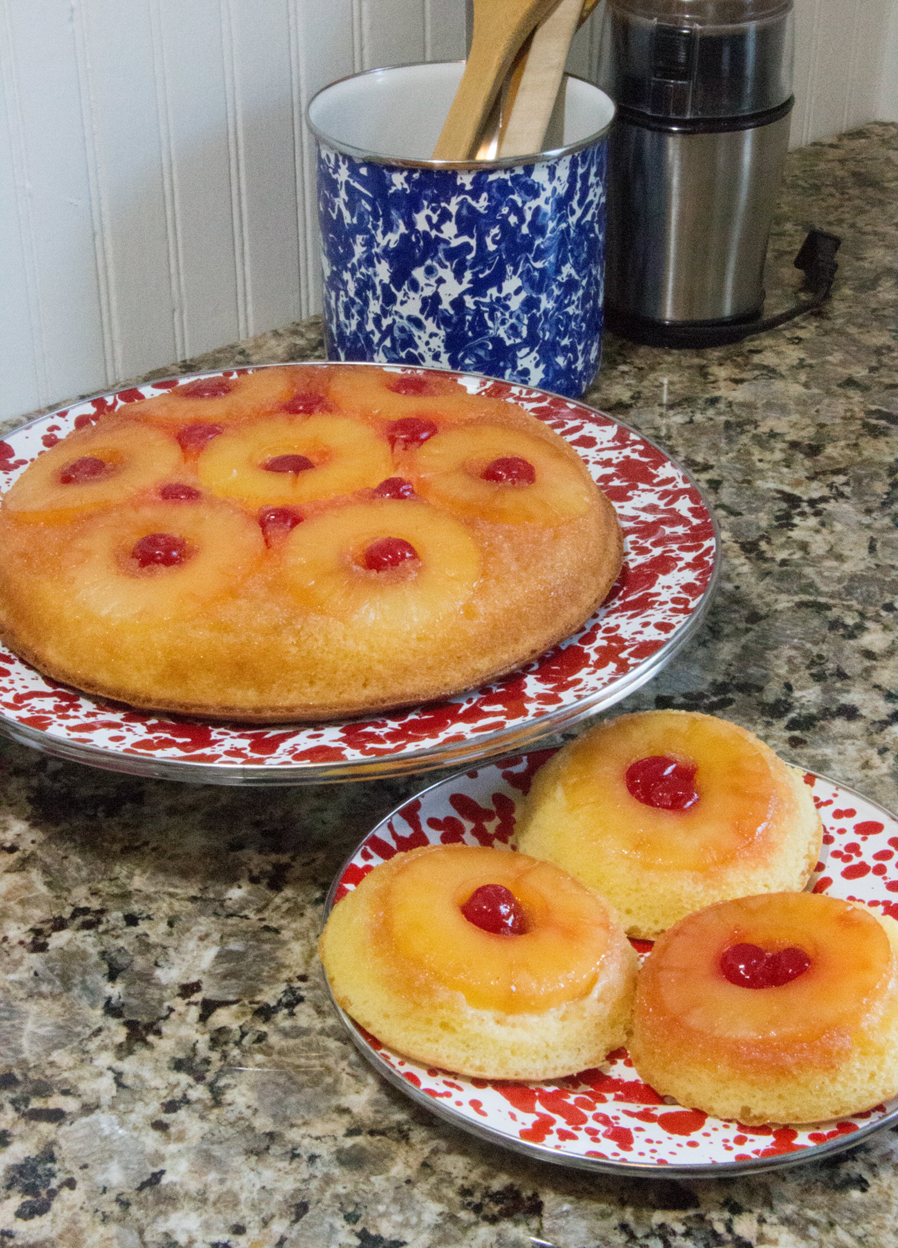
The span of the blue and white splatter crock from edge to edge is 184 mm.
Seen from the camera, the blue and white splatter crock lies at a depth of 1025 mm.
